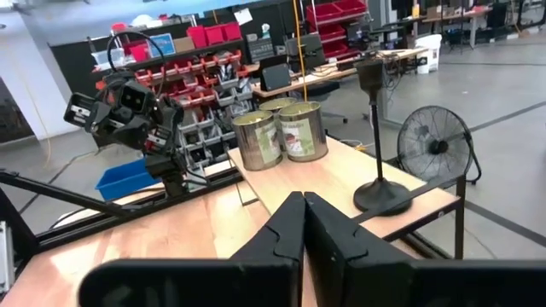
Could a parallel gripper set to 40 millimetres close around the can at [254, 128]? Write 1 for yes and 0 for no.
Answer:
0
